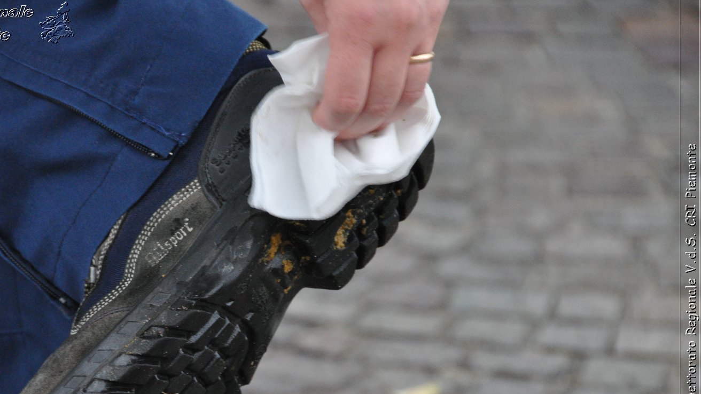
1. I'd like the distance from the camera to the shoe heel. (Unit: millimetres)
757 millimetres.
2. I'd like the distance from the camera to the white tissue paper. (Unit: millimetres)
721 millimetres.
3. I'd like the distance from the camera to the black hiking shoe. (Unit: millimetres)
728 millimetres.
4. I'd like the distance from the camera to the point at [107, 49]. (Unit: millimetres)
744 millimetres.
5. I'd like the distance from the camera to the point at [40, 263]. (Unit: millimetres)
773 millimetres.
6. I'd like the distance from the camera to the point at [211, 44]. (Unit: millimetres)
753 millimetres.
